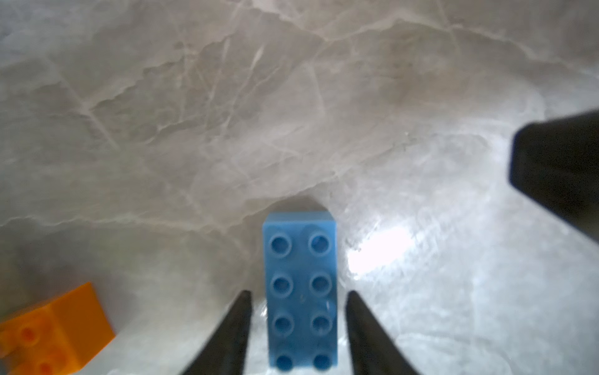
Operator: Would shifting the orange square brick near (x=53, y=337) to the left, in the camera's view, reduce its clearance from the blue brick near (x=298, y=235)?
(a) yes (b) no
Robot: b
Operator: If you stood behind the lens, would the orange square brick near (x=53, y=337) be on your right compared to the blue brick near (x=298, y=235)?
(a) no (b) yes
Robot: a
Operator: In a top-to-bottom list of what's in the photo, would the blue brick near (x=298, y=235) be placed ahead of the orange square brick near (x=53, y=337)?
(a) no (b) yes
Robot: b
